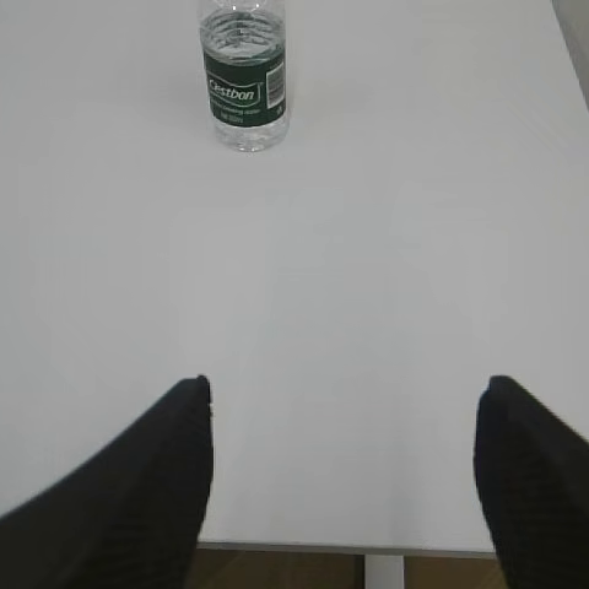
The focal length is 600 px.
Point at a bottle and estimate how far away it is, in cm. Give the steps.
Pixel: (242, 75)
Edges: (206, 76), (285, 73)
Apparent span = sqrt((285 - 206)^2 + (76 - 73)^2) = 79 px
Physical span ≈ 5.3 cm
Distance = focal length * physical span / apparent span = 600 * 5.3 / 79 = 40.3 cm
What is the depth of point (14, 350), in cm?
34.9
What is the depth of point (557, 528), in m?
0.084
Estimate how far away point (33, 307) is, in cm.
36.6
